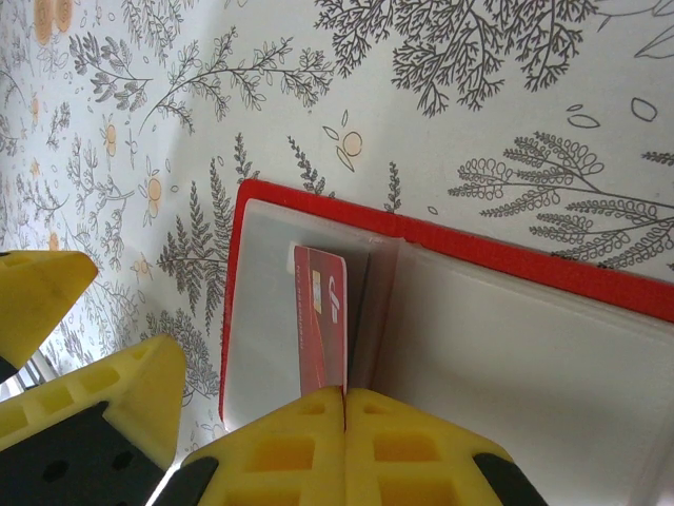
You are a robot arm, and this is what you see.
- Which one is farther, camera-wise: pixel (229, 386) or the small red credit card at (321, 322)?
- pixel (229, 386)
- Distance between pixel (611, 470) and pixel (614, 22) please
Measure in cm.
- 9.1 centimetres
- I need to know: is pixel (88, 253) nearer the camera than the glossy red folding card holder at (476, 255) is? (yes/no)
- no
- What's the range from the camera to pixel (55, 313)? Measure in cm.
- 20.4 centimetres
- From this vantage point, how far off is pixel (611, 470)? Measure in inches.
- 3.3 inches
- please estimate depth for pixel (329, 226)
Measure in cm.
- 12.8 centimetres
